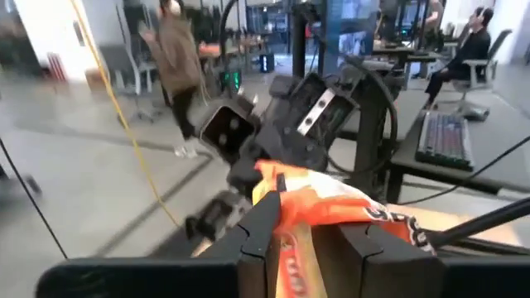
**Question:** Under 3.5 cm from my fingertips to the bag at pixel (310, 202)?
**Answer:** yes

